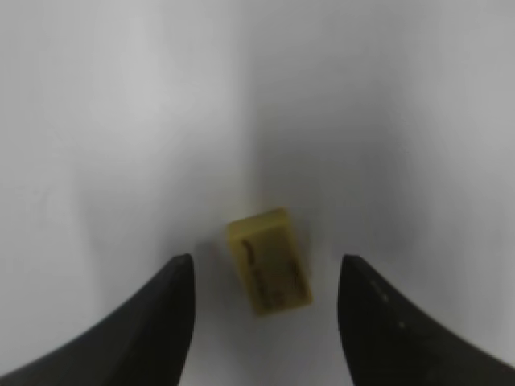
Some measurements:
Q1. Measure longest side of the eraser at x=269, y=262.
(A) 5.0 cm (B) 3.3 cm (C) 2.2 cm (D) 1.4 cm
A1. B

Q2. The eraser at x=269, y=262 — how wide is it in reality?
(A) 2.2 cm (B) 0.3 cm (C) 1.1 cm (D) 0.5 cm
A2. A

